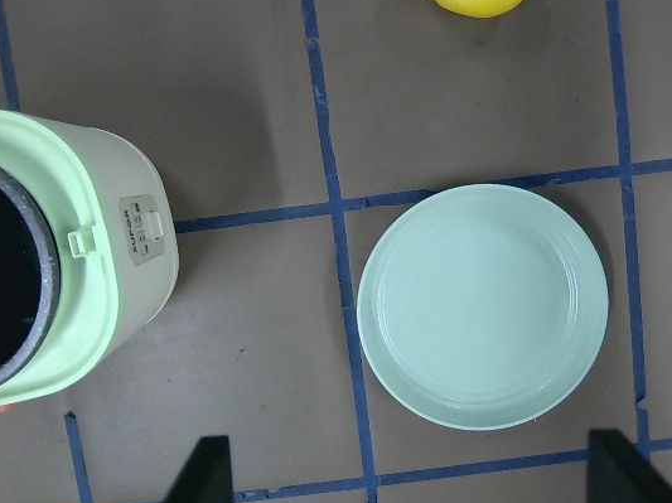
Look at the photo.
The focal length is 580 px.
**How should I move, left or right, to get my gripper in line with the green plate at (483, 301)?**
From what I can see, right.

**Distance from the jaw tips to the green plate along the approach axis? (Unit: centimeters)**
Approximately 32.1 cm.

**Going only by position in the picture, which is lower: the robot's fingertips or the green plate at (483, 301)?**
In the picture, the robot's fingertips appear lower than the green plate at (483, 301).

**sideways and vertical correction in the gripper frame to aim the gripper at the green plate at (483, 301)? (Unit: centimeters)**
It's 8.7 cm to the right and 2.8 cm down in the gripper's frame.

